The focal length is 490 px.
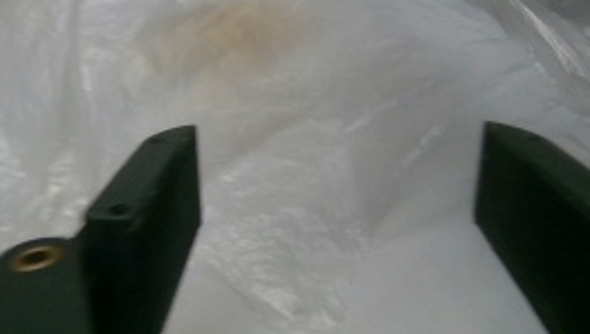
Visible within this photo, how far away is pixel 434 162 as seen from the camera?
30.8cm

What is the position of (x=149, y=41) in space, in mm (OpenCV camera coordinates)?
(-105, -91, 345)

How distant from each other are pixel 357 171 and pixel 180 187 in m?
0.216

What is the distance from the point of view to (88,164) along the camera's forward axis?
27.3cm

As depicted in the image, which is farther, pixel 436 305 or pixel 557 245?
pixel 436 305

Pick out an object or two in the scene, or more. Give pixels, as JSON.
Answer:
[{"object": "film", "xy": [308, 117]}]

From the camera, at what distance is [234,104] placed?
317mm

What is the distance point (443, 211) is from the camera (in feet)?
0.936

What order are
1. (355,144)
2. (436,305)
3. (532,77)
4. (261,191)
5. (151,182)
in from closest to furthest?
1. (151,182)
2. (436,305)
3. (261,191)
4. (355,144)
5. (532,77)

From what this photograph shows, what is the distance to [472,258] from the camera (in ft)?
0.880

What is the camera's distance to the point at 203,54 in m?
0.343

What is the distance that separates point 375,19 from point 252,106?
5.86 inches

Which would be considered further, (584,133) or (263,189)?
(584,133)

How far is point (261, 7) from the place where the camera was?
15.21 inches

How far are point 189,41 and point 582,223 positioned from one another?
0.319 metres

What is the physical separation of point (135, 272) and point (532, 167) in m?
0.067

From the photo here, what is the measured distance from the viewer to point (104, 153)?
0.281m

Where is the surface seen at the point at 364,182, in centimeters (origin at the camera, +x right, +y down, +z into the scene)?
(4.1, 0.9, 29.2)
